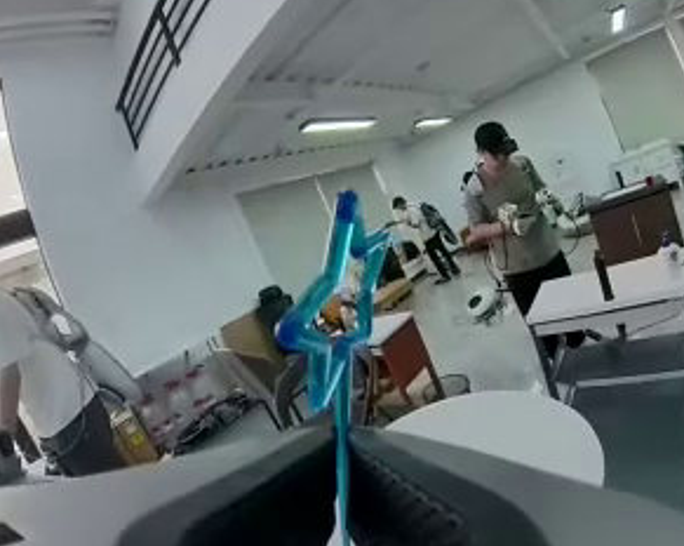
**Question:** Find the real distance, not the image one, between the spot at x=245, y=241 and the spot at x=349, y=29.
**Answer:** Just about 2996 mm.

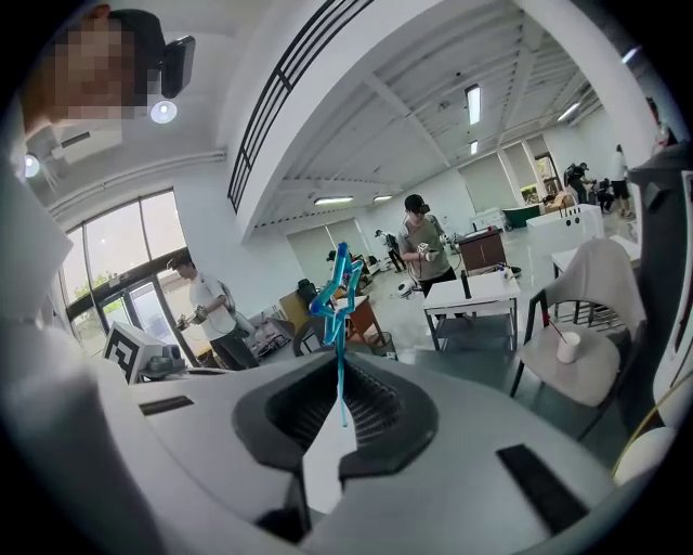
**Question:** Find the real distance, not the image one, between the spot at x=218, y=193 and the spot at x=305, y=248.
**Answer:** Just about 2901 mm.

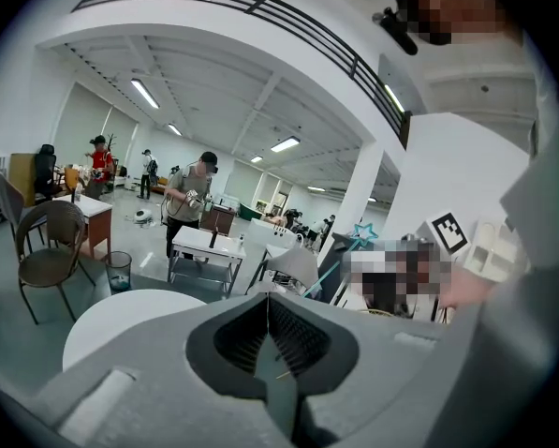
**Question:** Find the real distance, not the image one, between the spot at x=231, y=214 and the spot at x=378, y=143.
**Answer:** Just about 3235 mm.

